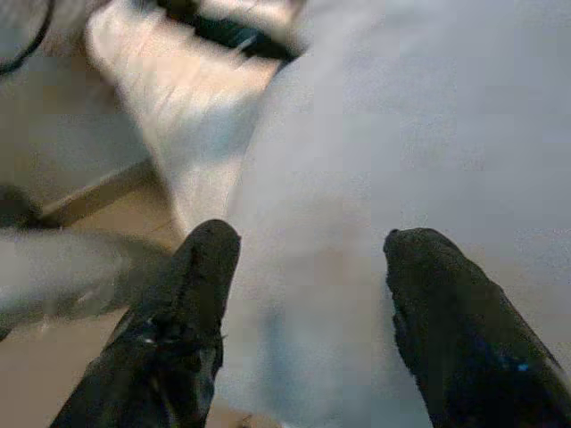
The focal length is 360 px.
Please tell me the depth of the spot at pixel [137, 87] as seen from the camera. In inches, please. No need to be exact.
Roughly 19 inches.
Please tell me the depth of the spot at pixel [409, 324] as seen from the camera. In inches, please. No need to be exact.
Roughly 3 inches.
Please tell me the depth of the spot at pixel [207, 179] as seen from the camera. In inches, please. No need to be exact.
Roughly 16 inches.
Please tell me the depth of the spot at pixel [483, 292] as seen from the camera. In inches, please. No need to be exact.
Roughly 3 inches.
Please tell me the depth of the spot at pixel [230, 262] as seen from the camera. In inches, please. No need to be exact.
Roughly 4 inches.
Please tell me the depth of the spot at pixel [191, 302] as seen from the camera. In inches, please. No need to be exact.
Roughly 3 inches.
